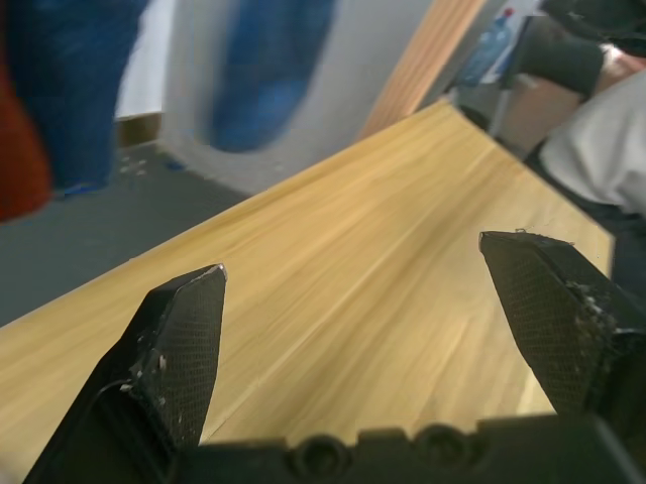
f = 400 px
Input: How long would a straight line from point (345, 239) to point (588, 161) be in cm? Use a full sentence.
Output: A string stretched from point (345, 239) to point (588, 161) would measure 81.0 cm.
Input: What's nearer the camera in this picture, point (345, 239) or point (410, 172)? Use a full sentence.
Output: Between point (345, 239) and point (410, 172), the one closer to the camera is point (345, 239).
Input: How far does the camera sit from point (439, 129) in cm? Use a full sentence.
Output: The depth of point (439, 129) is 50.2 cm.
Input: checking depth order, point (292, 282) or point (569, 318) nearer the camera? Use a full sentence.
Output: Of point (292, 282) and point (569, 318), the one in front from the camera's view is point (569, 318).
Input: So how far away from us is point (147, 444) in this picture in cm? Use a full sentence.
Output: In camera coordinates, point (147, 444) has a depth of 6.4 cm.
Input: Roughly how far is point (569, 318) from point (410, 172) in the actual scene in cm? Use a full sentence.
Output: The distance from point (569, 318) to point (410, 172) is 36.0 cm.
